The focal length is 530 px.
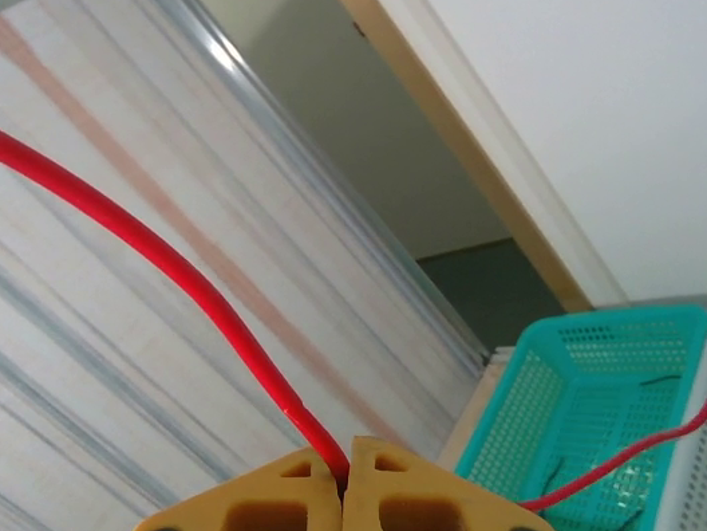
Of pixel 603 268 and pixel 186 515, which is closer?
pixel 186 515

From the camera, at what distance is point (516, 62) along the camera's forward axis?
2.238ft

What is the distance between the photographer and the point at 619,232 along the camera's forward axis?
0.776m

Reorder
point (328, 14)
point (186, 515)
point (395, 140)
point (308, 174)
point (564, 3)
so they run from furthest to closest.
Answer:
1. point (395, 140)
2. point (328, 14)
3. point (308, 174)
4. point (564, 3)
5. point (186, 515)

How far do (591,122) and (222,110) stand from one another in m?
0.544

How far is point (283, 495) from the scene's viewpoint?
0.072 metres

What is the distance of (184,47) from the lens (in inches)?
32.50

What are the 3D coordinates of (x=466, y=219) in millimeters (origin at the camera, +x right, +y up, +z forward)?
(678, 277, 3194)

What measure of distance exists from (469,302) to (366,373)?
6.746 ft

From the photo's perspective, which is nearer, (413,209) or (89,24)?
(89,24)

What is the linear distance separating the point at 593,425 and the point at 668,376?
12.0cm

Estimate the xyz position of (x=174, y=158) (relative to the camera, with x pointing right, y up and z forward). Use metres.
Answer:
(-0.271, 0.161, 0.794)

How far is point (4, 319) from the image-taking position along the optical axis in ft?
2.107

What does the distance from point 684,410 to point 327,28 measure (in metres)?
2.600

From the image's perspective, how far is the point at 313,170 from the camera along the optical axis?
2.983ft

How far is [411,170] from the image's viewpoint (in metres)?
3.141

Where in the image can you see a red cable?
(279, 394)

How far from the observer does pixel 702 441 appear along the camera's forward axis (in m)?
0.532
